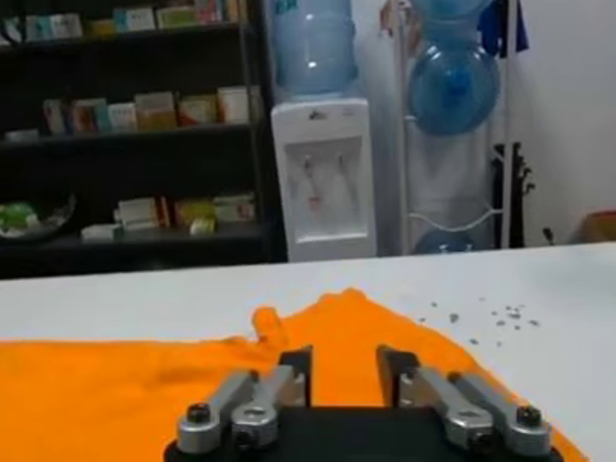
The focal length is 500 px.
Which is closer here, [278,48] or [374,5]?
[278,48]

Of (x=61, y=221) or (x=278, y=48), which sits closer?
(x=278, y=48)

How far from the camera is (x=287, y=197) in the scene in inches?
63.82

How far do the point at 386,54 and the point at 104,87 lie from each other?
106.5 centimetres

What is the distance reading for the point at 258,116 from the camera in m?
1.736

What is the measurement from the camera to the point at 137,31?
1632mm

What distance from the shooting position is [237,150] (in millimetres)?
1935

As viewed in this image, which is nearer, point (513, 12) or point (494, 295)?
point (494, 295)

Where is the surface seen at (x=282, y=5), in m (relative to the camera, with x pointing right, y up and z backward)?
(-0.073, 0.666, -1.502)

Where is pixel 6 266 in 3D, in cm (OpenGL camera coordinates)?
(-124.9, -14.7, -209.8)

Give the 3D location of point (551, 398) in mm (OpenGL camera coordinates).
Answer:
(175, -121, -351)

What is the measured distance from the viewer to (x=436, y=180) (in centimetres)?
194.0

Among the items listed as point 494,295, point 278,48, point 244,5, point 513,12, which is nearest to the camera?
point 494,295

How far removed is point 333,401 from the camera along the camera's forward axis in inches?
14.46

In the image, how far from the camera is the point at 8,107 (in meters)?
1.988

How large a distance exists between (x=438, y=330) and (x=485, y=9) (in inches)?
52.19

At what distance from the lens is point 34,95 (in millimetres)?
1964

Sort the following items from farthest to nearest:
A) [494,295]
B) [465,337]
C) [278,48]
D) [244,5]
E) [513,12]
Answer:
[244,5]
[278,48]
[513,12]
[494,295]
[465,337]

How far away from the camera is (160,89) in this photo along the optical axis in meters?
1.919

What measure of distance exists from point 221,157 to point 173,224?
0.321m

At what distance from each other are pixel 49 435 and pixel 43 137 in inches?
68.53

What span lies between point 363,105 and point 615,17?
38.21 inches

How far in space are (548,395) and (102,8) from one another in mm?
1953
